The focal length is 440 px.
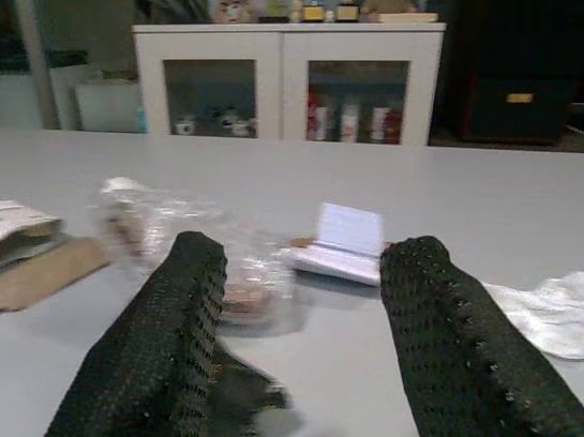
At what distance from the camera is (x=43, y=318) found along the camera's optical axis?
267 millimetres

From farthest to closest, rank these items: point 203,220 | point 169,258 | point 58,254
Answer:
point 58,254 → point 203,220 → point 169,258

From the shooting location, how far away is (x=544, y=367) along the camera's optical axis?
63 mm

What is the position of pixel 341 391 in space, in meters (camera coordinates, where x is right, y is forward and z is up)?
(0.024, 0.215, -0.086)

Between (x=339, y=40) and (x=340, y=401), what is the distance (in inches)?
36.37

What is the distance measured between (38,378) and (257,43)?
92.6cm

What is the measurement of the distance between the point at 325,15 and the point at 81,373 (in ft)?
4.16

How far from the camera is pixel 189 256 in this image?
84mm

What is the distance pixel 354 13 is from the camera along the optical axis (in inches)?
46.63

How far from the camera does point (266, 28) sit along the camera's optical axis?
0.99 metres

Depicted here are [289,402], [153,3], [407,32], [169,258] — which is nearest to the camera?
[169,258]

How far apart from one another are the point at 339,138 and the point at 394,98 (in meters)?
0.17

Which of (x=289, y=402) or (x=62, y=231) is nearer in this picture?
(x=289, y=402)

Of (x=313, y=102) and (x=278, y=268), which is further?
(x=313, y=102)

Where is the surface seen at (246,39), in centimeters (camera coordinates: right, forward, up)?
(-10.5, 99.9, 41.8)

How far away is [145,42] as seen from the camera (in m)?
1.02

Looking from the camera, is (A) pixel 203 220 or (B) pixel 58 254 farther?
(B) pixel 58 254

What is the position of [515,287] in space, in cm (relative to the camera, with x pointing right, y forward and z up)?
(15.4, 30.2, -4.8)

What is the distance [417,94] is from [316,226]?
0.73 meters

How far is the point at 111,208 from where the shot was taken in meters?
0.26

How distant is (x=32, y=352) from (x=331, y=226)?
0.666ft

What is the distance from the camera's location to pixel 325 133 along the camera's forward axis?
3.625 feet

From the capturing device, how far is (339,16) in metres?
1.19
